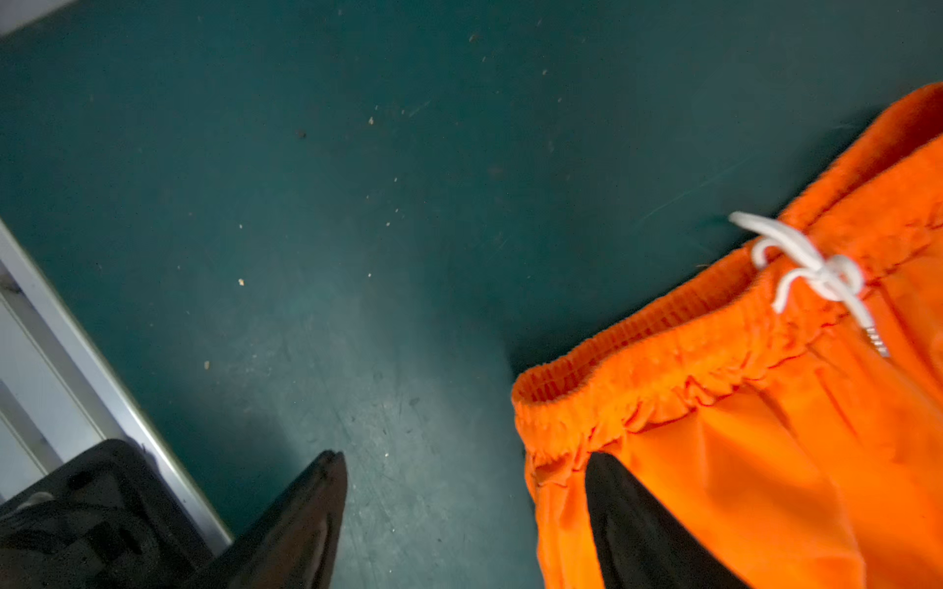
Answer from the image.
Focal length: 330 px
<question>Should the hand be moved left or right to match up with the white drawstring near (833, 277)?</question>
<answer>That's right.</answer>
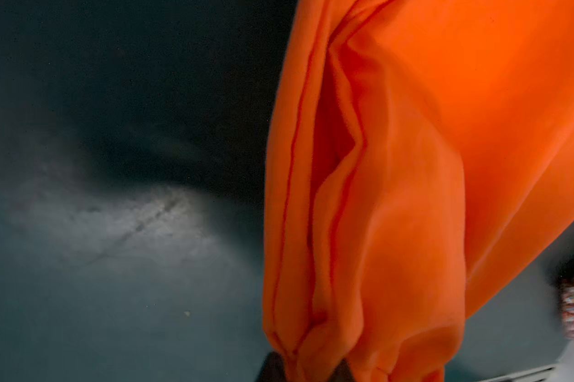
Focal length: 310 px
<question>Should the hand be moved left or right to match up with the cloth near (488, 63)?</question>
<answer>That's right.</answer>
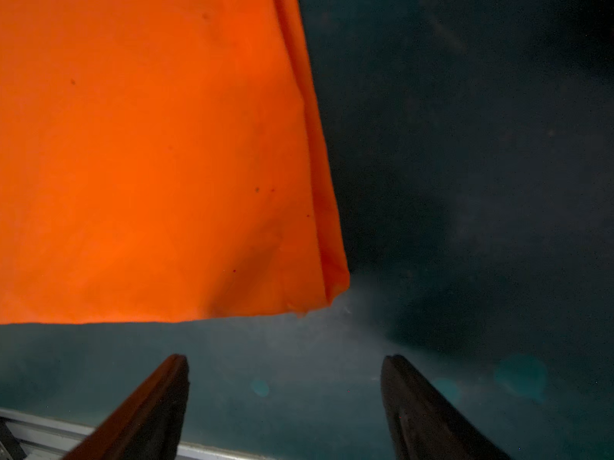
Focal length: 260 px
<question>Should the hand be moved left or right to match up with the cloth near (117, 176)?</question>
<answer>That's left.</answer>
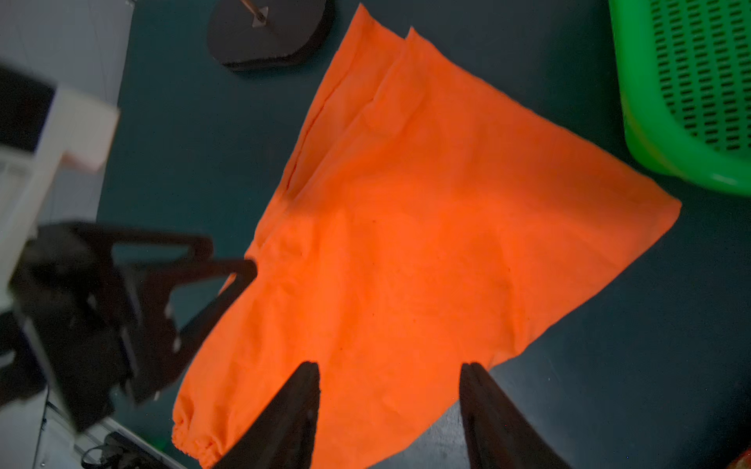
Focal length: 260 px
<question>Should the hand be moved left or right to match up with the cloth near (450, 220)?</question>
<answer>That's right.</answer>
